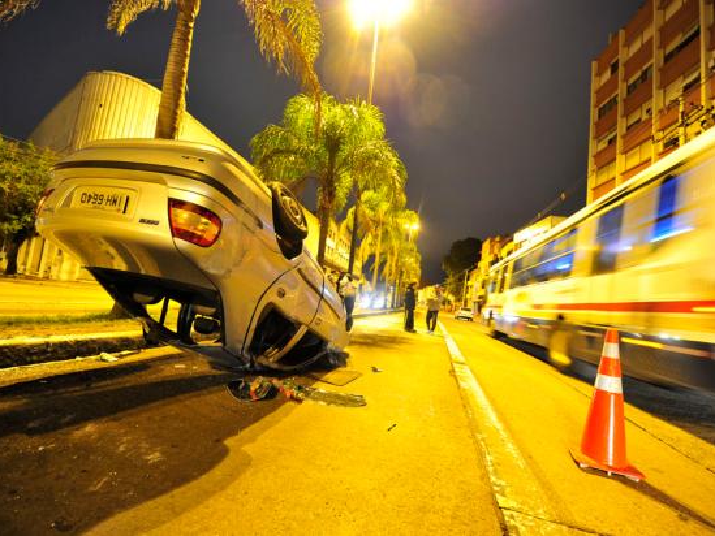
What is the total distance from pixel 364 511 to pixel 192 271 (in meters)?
1.71

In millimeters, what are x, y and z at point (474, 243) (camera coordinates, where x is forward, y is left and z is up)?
(80201, -26978, 5580)

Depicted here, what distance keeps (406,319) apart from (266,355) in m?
9.58

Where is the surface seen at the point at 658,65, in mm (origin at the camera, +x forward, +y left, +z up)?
(22528, -19365, 13049)

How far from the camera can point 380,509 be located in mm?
1760

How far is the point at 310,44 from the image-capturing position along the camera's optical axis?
23.4 ft

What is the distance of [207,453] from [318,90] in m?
7.82

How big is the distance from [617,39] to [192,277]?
3734 centimetres

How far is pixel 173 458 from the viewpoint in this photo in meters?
2.02

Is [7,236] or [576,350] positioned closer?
[576,350]

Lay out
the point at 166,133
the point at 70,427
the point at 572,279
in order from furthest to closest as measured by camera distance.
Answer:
the point at 572,279
the point at 166,133
the point at 70,427

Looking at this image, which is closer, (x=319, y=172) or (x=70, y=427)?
(x=70, y=427)

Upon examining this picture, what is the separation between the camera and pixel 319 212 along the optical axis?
469 inches

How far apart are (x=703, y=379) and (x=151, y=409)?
4915 mm

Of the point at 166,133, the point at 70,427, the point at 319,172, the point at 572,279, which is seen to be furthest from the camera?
the point at 319,172

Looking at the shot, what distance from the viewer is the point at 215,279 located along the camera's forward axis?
2280 millimetres

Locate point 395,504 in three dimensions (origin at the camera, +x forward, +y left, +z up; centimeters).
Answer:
(182, -20, -124)

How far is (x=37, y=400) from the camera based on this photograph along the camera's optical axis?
2.54m

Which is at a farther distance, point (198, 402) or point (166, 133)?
point (166, 133)

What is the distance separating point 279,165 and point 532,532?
10.6 m

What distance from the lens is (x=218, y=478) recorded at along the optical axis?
6.15 ft

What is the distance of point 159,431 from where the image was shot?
7.69ft

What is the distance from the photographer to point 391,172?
10752 millimetres
